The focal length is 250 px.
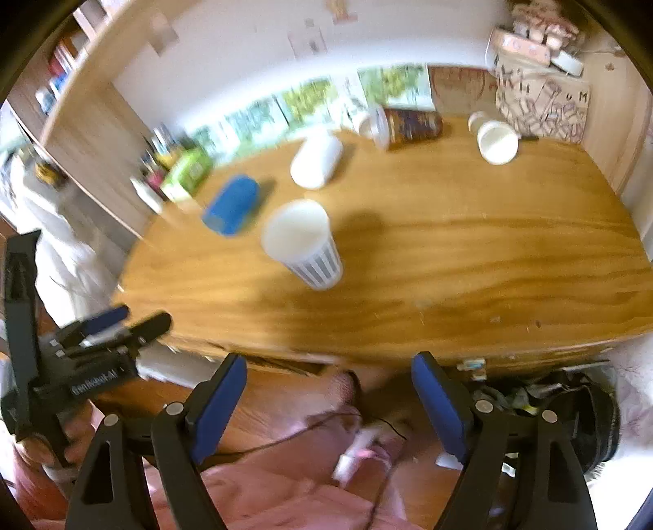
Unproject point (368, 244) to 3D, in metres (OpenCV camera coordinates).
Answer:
(0.047, -0.051, 0.306)

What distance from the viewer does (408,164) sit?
1.145 ft

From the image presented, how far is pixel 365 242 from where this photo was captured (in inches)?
12.12

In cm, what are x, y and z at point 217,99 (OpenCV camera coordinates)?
(-28.5, -47.1, 46.1)

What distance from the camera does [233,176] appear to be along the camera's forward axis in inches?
19.60

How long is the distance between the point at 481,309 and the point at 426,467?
0.80m

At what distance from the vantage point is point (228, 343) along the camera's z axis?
0.31 metres

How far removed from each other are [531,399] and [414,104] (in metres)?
0.79

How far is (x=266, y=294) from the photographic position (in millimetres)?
320

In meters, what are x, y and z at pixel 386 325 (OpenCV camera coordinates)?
(0.058, 0.041, 0.255)

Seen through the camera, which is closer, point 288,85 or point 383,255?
point 383,255

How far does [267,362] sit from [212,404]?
0.60 metres

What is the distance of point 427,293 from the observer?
0.840 ft

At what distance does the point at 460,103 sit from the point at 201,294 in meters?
0.65

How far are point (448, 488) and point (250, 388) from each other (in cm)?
92.5

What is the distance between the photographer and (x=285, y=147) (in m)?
0.48

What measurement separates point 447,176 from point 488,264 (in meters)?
0.15

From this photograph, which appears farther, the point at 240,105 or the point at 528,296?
the point at 240,105

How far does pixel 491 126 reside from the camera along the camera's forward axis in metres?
0.26

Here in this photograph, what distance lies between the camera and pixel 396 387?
0.85 meters

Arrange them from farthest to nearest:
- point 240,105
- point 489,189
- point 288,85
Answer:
point 240,105 > point 288,85 > point 489,189

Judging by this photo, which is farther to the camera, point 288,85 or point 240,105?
point 240,105

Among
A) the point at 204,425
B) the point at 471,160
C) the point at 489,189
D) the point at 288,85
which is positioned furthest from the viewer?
the point at 288,85
